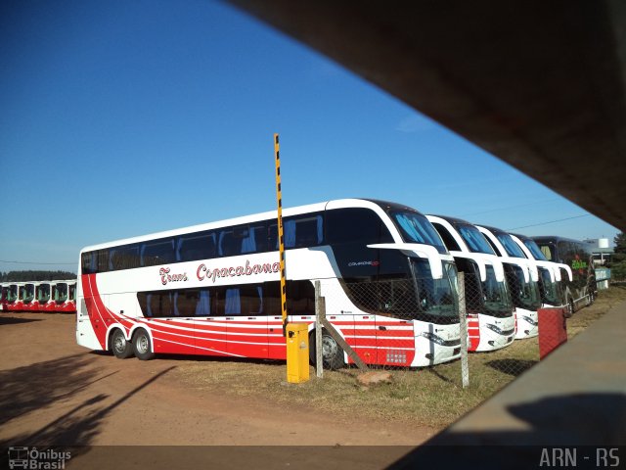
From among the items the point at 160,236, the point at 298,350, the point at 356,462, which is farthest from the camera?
the point at 160,236

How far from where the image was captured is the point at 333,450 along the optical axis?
5.35 m

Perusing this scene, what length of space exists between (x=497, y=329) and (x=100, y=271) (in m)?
13.0

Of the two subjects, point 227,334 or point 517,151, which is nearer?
point 517,151

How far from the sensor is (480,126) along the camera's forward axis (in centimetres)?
128

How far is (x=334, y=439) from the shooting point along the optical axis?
229 inches

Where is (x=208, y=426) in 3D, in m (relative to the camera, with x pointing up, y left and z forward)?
(-2.66, 1.45, 6.62)

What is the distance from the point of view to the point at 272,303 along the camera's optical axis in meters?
11.6

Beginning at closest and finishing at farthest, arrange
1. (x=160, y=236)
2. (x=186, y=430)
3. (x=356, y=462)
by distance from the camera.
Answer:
(x=356, y=462) < (x=186, y=430) < (x=160, y=236)

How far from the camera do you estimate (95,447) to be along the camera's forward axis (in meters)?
5.83

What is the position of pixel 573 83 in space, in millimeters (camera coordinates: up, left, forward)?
(379, -654, 1195)

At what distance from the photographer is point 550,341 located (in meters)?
6.18

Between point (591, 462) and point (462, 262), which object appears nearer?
point (591, 462)

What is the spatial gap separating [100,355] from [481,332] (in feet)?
41.8

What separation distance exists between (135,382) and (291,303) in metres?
3.92

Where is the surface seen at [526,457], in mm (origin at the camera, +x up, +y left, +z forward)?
(-543, -522, 1163)

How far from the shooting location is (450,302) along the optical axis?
10164 millimetres

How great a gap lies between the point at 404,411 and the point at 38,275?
8109cm

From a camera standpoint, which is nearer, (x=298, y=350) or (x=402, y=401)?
(x=402, y=401)

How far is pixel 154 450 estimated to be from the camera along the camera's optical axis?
5613 millimetres

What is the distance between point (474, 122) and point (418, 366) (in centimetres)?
875

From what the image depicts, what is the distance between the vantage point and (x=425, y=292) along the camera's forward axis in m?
9.57

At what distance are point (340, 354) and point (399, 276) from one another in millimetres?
2193
